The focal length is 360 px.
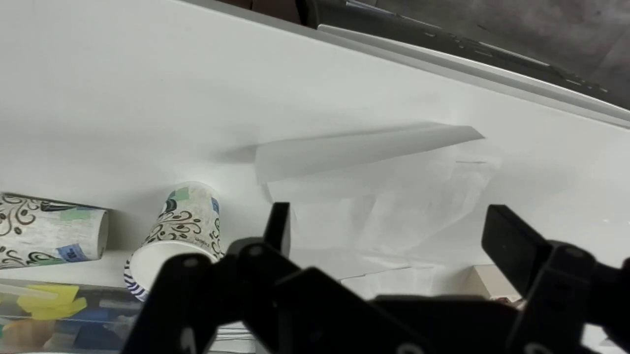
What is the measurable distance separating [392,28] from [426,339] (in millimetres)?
418

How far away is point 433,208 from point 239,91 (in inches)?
11.95

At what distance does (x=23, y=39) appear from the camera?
0.324 m

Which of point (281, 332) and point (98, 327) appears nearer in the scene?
point (281, 332)

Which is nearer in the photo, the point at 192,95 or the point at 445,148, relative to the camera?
the point at 192,95

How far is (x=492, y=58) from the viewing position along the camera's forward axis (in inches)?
17.35

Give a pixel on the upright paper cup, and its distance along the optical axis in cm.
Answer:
[181,223], 36.5 cm

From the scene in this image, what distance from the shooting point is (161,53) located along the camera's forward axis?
34.2 centimetres

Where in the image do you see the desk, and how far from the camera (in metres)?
(123,88), 0.360 metres

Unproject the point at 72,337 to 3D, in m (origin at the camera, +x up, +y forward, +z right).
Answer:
(-0.226, 0.512, -0.347)

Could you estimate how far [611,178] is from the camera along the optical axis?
503mm

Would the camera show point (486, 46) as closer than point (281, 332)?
No

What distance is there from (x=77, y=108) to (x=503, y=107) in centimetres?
46.0

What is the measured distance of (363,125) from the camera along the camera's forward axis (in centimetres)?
41.1

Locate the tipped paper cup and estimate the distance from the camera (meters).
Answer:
[51, 230], 0.387 meters

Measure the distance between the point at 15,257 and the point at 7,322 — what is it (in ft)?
0.618

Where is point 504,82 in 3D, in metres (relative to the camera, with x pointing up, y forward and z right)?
(0.112, 0.419, 0.216)

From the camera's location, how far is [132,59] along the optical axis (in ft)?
1.128

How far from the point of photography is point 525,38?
1.170 meters

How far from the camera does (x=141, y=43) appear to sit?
0.335 metres
